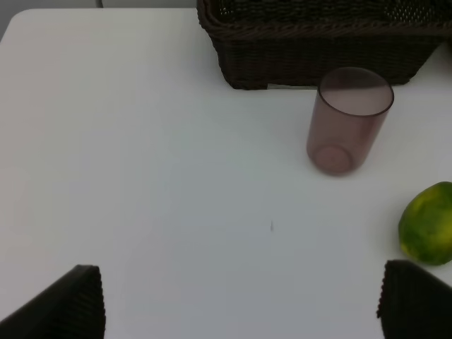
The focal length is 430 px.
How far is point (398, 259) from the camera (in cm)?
38.4
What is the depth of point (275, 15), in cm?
59.4
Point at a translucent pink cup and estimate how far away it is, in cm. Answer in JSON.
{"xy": [347, 120], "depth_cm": 37.2}
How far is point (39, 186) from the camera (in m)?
0.425
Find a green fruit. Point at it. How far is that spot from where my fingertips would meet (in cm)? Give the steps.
Where the fingertips would meet: at (241, 276), depth: about 12.4 cm
Green fruit: at (427, 224), depth: about 34.6 cm
Ahead = object depth - fingertip depth = 34.6 - 12.4 = 22.2 cm
Right of the fingertips: about 15.5 cm
Down from the fingertips: about 1.2 cm
Straight-line distance = sqrt(ahead^2 + right^2 + down^2) = sqrt(22.2^2 + 15.5^2 + 1.2^2) = 27.1 cm
